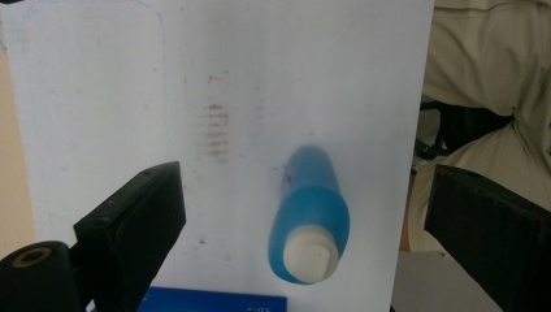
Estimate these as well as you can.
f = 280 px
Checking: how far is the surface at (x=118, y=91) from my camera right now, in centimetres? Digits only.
34.6
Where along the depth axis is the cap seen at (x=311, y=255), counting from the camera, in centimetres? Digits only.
15.6
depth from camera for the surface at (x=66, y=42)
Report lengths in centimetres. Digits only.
33.9
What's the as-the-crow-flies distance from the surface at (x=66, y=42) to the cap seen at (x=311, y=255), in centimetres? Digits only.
38.1
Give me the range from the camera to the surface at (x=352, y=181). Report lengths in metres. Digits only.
0.350
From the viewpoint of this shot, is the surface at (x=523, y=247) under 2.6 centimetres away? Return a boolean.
false
